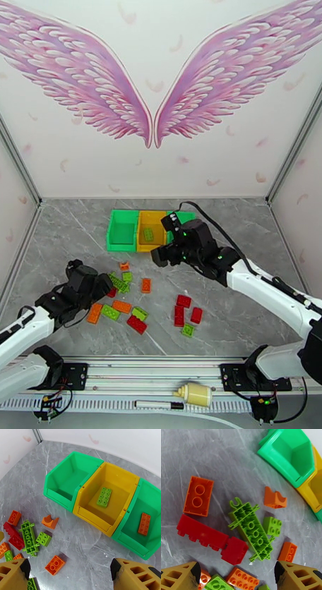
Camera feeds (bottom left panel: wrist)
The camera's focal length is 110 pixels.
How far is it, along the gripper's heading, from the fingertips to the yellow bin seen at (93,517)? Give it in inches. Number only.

6.8

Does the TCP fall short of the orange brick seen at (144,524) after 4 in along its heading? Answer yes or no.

yes

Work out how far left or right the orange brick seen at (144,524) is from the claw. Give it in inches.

8.3 to the right

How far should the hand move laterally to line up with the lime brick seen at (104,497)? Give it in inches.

4.0 to the right

